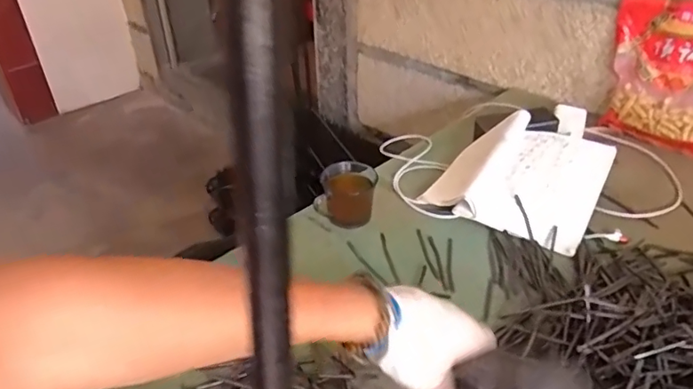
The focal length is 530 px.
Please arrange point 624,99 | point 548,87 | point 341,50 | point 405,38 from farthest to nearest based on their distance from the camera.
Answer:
point 341,50
point 405,38
point 548,87
point 624,99

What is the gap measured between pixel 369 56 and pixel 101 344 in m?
1.175

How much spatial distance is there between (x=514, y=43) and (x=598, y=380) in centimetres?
74.2

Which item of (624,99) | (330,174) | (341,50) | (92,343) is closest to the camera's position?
(92,343)

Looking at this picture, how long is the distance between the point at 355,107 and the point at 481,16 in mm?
539

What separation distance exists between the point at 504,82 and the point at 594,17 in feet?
0.728

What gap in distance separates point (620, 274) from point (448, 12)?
65.2cm

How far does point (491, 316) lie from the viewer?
0.602 metres

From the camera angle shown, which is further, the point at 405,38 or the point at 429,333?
the point at 405,38

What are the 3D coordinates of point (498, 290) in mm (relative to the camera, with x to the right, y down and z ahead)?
(182, 115, 632)

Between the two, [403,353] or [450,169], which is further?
[450,169]

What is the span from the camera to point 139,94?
250.1 centimetres

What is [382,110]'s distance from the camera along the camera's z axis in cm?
145.4

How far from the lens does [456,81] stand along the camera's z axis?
4.047ft

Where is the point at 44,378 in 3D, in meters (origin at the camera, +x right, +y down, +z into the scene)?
(-0.148, 0.090, 0.258)

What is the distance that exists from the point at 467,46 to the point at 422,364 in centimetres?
88.3

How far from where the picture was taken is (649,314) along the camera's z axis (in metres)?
0.534

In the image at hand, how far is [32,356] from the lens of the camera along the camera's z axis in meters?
0.243

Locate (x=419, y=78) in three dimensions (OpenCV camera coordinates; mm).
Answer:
(181, -287, 1306)

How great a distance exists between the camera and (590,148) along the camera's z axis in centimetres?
77.8

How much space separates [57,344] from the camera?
0.249m

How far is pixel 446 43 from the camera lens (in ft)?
3.804

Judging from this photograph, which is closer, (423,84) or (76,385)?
(76,385)
